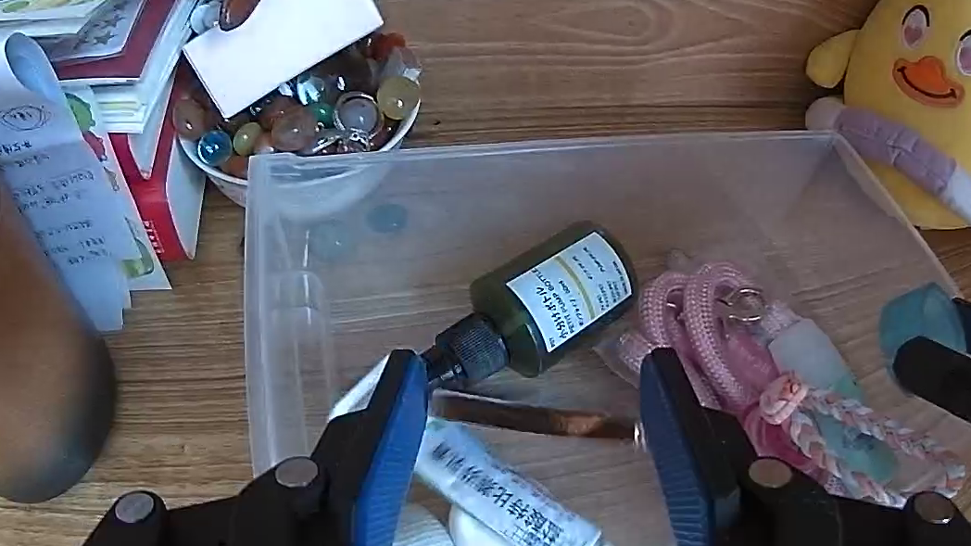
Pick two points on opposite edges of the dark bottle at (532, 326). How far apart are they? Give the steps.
Actual size ≈ 3.8 cm
Opposite edges: (499, 267), (553, 363)
Size in the image = √((553 - 499)² + (363 - 267)²) = 110 px
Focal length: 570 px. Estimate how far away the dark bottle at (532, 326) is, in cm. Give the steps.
Distance from the camera = focal length · actual size / size in the image = 570 · 3.8 / 110 = 19.7 cm
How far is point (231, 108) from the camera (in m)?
0.190
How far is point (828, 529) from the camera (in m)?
0.060
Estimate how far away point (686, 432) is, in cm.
8.7
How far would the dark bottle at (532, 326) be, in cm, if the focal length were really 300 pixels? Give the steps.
Distance from the camera = focal length · actual size / size in the image = 300 · 3.8 / 110 = 10.4 cm
